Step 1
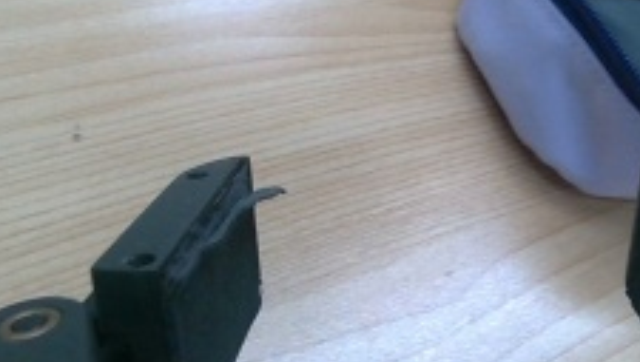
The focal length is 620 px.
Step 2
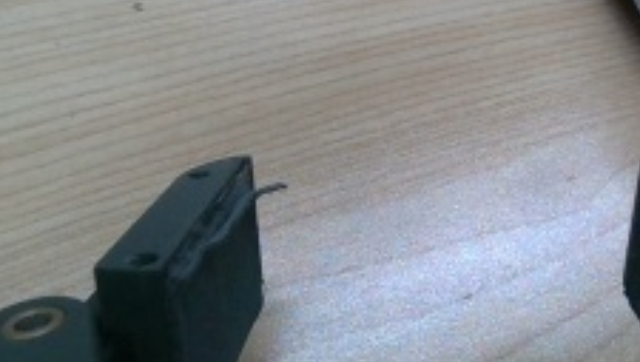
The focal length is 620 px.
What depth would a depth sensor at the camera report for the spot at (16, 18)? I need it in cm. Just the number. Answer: 15.5
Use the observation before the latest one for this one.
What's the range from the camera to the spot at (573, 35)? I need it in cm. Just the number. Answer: 16.6
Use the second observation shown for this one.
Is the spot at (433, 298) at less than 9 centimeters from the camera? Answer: No.
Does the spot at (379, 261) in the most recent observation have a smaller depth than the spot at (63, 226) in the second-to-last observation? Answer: Yes.
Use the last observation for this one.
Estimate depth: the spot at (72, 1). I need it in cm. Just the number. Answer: 15.8
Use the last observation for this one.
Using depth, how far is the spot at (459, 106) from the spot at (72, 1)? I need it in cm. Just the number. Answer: 9.5
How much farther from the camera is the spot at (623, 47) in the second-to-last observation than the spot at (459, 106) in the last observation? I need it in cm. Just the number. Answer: 6.3
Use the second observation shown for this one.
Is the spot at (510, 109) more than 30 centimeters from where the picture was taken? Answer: No.
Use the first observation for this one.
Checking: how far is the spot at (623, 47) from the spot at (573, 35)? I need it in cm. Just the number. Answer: 5.8
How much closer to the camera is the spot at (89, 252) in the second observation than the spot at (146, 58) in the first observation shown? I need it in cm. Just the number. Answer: 8.0
